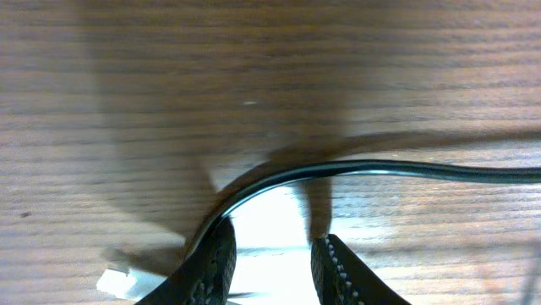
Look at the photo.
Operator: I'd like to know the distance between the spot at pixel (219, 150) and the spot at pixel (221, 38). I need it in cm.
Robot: 3.0
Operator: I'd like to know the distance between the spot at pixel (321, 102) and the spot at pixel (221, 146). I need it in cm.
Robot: 3.0
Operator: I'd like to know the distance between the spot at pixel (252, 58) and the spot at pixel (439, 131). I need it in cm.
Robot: 5.8
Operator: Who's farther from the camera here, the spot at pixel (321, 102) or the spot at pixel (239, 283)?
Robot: spot at pixel (239, 283)
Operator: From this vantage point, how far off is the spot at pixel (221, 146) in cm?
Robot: 7.7
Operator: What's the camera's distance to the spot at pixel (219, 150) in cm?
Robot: 7.8
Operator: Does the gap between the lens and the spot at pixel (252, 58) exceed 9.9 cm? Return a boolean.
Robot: false
